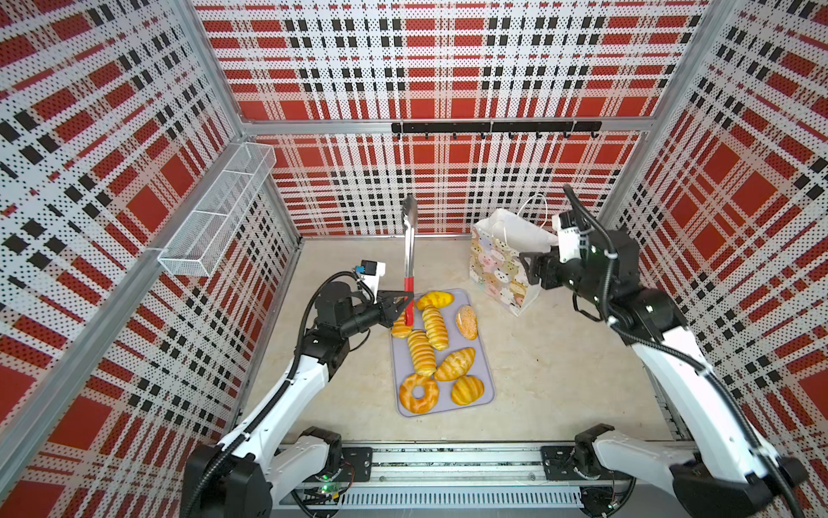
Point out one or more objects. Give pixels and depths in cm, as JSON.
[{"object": "round sugared bun", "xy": [466, 320], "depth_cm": 94.1}, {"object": "yellow mottled bread", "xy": [436, 298], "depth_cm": 100.8}, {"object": "ring doughnut bread", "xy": [430, 398], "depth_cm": 82.4}, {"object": "round striped bun", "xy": [465, 391], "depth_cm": 81.8}, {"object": "croissant shaped bread", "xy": [458, 363], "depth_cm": 86.1}]
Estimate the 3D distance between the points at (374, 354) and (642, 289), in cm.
69.7
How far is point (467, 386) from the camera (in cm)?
81.9
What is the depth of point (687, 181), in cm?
82.0
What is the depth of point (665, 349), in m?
0.418
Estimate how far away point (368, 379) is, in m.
0.892
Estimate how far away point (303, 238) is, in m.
1.263
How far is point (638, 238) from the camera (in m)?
1.023
